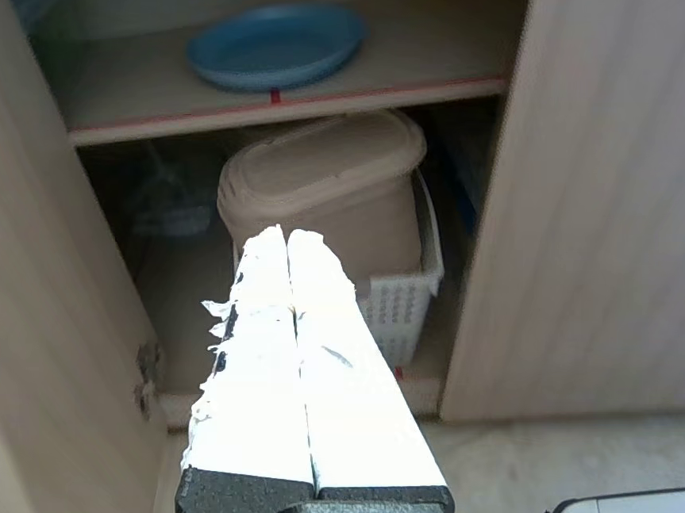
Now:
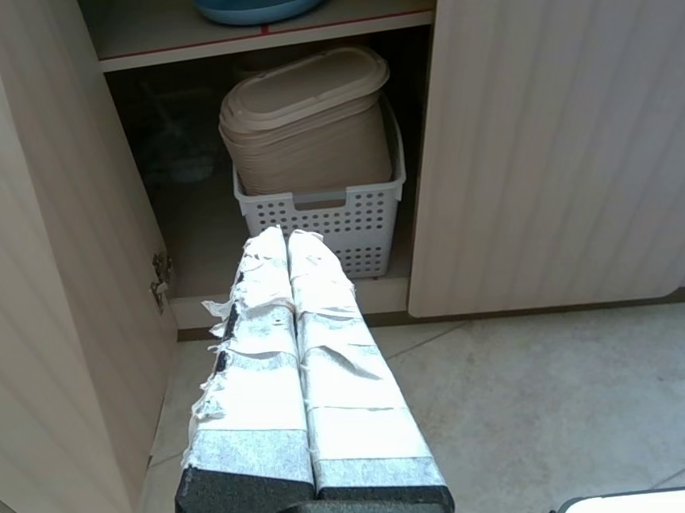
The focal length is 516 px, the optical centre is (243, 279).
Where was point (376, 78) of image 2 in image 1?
[410, 155]
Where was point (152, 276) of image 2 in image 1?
[134, 376]
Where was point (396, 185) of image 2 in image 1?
[431, 278]
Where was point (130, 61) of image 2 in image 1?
[108, 134]
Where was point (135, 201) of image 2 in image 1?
[115, 294]
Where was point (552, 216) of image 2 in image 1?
[623, 324]
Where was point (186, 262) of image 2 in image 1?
[178, 340]
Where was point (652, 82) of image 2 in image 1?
out of view
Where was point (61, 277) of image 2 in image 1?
[8, 439]
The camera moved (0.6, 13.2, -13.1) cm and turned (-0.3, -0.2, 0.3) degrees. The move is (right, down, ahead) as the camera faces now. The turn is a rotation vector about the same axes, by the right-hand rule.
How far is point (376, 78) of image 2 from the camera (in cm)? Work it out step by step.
Match in image 1: (410, 155)
Lens distortion: small
Corrected for the turn = (410, 155) rotated by (0.3, 0.2, -0.3) degrees = (412, 151)
Parallax in y = 151 - 78 = 73 px
Pixels from centre = 151 - 279 = -128 px
Depth = (focal length * move down - pixels from centre * move ahead) / parallax = (516 * 13.2 - (-128) * (-13.1)) / 73 = (6811.2 - 1676.8) / 73 = 5134.4 / 73 = 70.3 cm
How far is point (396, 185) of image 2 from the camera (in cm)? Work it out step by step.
Match in image 1: (431, 278)
Lens distortion: small
Corrected for the turn = (431, 278) rotated by (0.3, 0.2, -0.3) degrees = (433, 274)
Parallax in y = 274 - 185 = 89 px
Pixels from centre = 274 - 279 = -5 px
Depth = (focal length * move down - pixels from centre * move ahead) / parallax = (516 * 13.2 - (-5) * (-13.1)) / 89 = (6811.2 - 65.5) / 89 = 6745.7 / 89 = 75.8 cm
